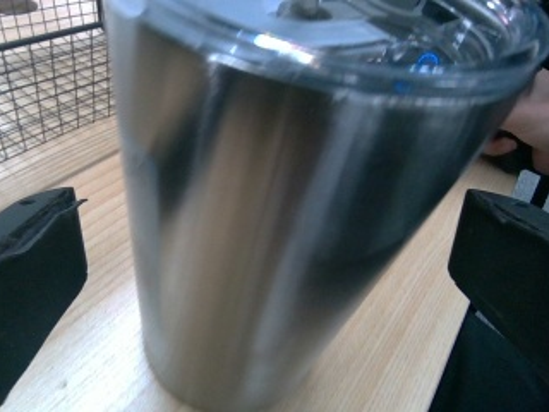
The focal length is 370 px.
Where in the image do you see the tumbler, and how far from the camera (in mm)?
(258, 213), 76 mm

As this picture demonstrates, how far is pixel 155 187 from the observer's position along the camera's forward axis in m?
0.083

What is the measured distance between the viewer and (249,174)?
0.230 ft

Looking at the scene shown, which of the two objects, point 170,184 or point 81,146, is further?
point 81,146

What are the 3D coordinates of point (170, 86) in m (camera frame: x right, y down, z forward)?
(-0.018, -0.021, 0.064)

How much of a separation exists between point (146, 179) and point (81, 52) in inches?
13.42

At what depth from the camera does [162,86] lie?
0.065m

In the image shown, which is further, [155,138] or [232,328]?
[232,328]

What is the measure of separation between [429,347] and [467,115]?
6.90 inches

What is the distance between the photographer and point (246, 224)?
7.9 centimetres

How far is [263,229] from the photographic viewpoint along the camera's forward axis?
3.11 inches

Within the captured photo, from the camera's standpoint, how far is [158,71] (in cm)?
6.3

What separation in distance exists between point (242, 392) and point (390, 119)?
0.122m

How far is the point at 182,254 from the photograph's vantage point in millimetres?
93

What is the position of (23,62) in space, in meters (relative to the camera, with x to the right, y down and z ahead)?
(-0.227, -0.130, 0.317)

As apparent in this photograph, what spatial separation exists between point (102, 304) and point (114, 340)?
0.071 ft

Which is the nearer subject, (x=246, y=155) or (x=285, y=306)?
(x=246, y=155)

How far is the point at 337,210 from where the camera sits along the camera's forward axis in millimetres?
75
